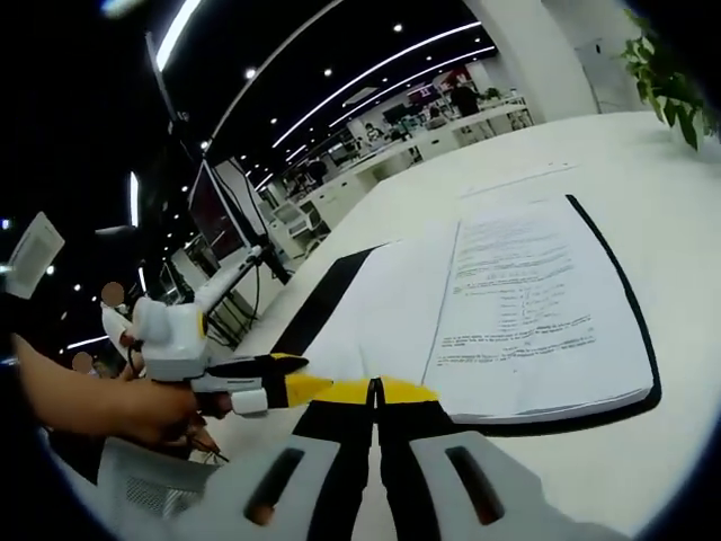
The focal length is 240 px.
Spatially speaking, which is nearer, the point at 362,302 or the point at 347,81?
the point at 362,302

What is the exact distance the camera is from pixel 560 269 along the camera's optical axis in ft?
0.567

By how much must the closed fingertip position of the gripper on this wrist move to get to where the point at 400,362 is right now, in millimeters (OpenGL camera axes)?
(24, -18, -83)

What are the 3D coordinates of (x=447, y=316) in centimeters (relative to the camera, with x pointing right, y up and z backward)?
(7.6, -3.9, -22.0)

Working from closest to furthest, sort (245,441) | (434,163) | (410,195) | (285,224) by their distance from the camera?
(245,441), (410,195), (434,163), (285,224)

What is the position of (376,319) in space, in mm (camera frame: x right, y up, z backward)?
(9, -52, -282)

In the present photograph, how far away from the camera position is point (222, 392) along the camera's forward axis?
157 mm

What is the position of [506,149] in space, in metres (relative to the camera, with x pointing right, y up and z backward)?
(0.422, 0.392, -0.571)

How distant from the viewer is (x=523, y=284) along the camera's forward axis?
0.191m

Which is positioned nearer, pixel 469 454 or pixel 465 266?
pixel 469 454

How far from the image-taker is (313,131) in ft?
17.183

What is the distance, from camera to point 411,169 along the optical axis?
38.36 inches

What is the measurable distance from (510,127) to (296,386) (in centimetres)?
516.3

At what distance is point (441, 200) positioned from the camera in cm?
49.6

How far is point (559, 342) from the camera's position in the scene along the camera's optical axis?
0.129 m

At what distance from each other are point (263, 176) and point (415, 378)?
6.209 m

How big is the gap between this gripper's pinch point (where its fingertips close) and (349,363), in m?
0.127

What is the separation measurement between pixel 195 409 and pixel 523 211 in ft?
1.464

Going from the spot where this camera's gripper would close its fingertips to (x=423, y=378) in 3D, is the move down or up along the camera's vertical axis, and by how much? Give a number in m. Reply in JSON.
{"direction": "down", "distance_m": 0.022}

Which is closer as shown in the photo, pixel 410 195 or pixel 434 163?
pixel 410 195

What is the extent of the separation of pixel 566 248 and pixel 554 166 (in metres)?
0.304

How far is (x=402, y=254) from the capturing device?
1.245 ft

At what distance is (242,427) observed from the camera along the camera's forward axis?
24.4 centimetres

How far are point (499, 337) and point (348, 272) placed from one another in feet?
1.054

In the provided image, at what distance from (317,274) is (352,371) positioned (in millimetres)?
337

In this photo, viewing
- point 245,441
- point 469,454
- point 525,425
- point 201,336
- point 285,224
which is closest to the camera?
point 469,454

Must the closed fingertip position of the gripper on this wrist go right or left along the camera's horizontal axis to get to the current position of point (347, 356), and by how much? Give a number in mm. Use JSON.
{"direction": "left", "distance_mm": 29}
